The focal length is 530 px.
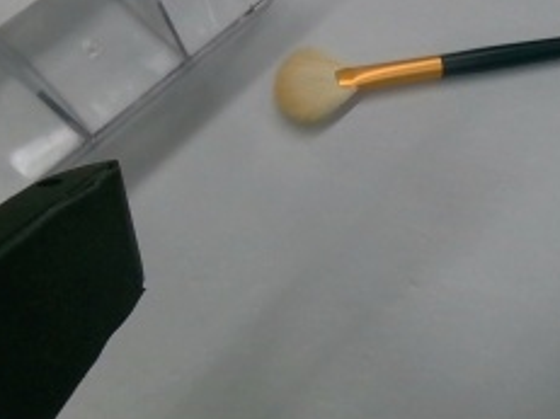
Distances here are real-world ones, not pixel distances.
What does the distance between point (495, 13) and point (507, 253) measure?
0.089 meters

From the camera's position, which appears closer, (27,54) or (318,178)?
(318,178)

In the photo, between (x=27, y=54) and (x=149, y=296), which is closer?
(x=149, y=296)

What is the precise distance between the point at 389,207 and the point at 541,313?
0.058m

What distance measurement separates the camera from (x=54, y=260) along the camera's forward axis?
0.245 feet

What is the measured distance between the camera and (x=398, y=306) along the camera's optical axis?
0.156 metres

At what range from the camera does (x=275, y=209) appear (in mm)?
171

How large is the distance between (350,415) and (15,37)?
0.171 metres

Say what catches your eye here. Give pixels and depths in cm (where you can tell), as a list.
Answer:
- brush (486, 56): 17.3 cm
- clear box (83, 49)

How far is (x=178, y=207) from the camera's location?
176 mm

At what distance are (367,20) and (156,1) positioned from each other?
7.0cm

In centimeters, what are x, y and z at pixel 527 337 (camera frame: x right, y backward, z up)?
(7.4, -14.7, -3.9)

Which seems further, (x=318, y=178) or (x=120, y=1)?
(x=120, y=1)

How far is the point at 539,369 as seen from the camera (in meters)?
0.144

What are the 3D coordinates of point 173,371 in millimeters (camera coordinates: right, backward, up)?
(-31, -160, -48)

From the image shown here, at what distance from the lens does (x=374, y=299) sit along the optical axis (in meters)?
0.158

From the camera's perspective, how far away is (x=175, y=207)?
0.176 meters

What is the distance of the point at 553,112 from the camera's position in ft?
0.549
